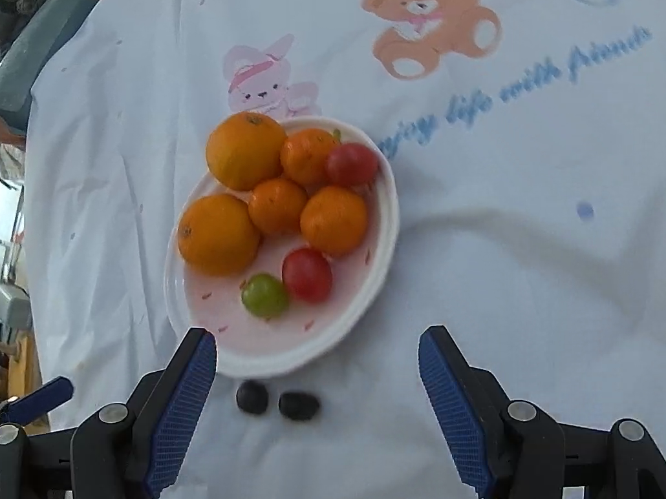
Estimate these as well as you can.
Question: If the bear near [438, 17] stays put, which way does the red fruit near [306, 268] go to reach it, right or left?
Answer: right

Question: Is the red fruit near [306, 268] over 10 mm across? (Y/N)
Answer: Y

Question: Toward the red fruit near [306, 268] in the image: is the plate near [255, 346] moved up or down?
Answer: up

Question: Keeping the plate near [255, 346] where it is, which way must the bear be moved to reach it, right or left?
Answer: left

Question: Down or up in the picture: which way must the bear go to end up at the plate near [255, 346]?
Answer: down

